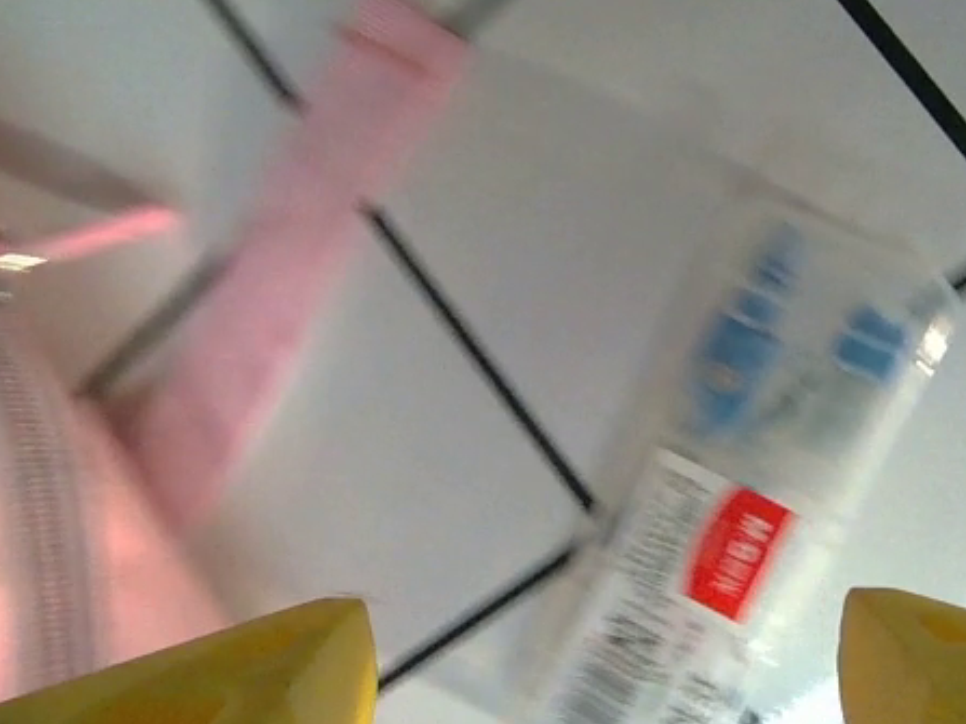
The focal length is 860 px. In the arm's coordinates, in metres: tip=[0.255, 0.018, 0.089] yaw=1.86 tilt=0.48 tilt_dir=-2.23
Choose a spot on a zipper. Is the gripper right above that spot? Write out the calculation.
Zipper: at (24, 424)
Spot straight below the gripper: (702, 488)
Error right in the picture ≈ -0.129 m
Error up in the picture ≈ 0.011 m
Picture right, in the arm's axes = (cos(yaw), sin(yaw)) = (cos(1.86), sin(1.86)) = (-0.285, 0.958)
Picture up, in the arm's axes = (-sin(yaw), cos(yaw)) = (-0.958, -0.285)
Move = error right * picture right + error up * picture up = -0.129 * (-0.285, 0.958) + 0.011 * (-0.958, -0.285) = (0.026, -0.127) m
Target = tip + move = (0.255, 0.018) + (0.026, -0.127) = (0.281, -0.109) m
Distance to move = sqrt(0.026^2 + (-0.127)^2) = 0.130 m
Lined up (within 0.02 m)? 0.130 >= 0.02, so no
